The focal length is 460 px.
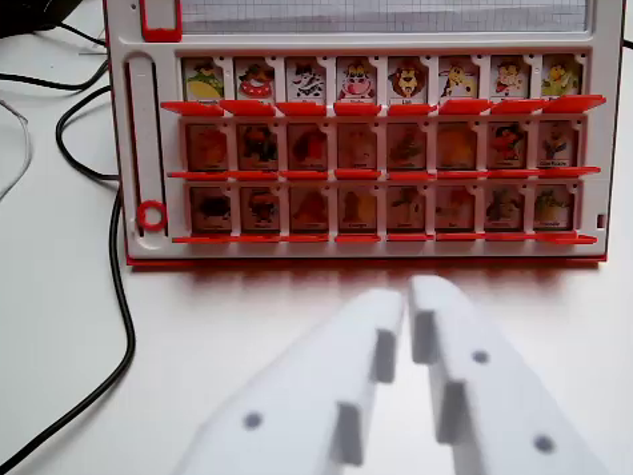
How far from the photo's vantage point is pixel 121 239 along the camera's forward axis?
327 millimetres

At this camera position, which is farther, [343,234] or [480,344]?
[343,234]

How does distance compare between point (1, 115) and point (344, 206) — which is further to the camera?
point (1, 115)

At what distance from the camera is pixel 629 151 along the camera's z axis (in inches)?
13.81

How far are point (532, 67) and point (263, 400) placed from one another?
28.0 cm

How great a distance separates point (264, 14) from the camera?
28.3cm

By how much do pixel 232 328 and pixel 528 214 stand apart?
0.197 meters

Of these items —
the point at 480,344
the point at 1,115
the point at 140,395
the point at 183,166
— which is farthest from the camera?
the point at 1,115

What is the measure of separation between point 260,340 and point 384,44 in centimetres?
19.1

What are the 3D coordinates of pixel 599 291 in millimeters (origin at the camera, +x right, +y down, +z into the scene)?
(177, 34, 275)

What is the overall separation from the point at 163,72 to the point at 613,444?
322 millimetres

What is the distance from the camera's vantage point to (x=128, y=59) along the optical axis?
288mm

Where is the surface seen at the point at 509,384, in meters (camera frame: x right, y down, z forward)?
(0.028, 0.022, 0.066)

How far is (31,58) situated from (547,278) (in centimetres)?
50.8

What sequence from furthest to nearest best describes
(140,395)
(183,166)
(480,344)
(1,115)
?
1. (1,115)
2. (183,166)
3. (140,395)
4. (480,344)

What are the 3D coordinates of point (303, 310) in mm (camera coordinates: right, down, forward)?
(-8, 45, 285)

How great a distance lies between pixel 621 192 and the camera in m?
0.324

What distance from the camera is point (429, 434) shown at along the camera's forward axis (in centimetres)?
23.0

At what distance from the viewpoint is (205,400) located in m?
0.254

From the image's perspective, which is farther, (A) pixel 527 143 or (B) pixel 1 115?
(B) pixel 1 115

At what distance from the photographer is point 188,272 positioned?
1.015 ft

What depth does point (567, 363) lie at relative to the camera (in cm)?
24.8

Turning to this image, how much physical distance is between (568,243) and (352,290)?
13.1cm
